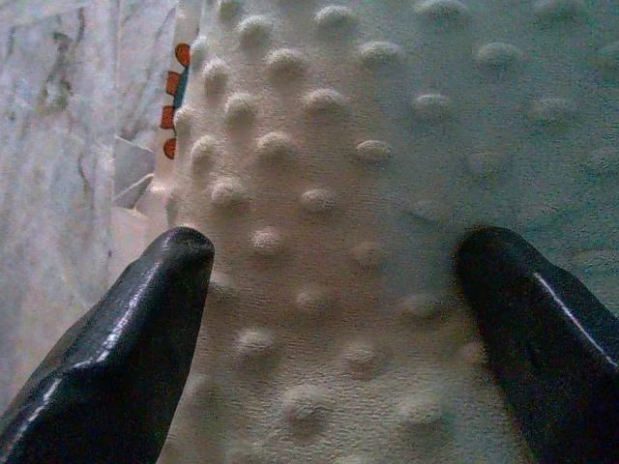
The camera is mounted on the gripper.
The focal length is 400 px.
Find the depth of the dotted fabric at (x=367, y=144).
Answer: 4.0 inches.
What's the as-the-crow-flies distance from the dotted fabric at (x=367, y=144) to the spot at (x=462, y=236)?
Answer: 1.3 inches.
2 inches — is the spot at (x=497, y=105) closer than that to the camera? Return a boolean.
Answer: False
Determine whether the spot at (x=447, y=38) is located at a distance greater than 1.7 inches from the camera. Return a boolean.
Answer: True
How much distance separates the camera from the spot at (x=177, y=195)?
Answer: 4.7 inches.
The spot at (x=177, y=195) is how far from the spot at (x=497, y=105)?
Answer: 3.6 inches.
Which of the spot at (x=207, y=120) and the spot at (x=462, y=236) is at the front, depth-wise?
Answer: The spot at (x=462, y=236).
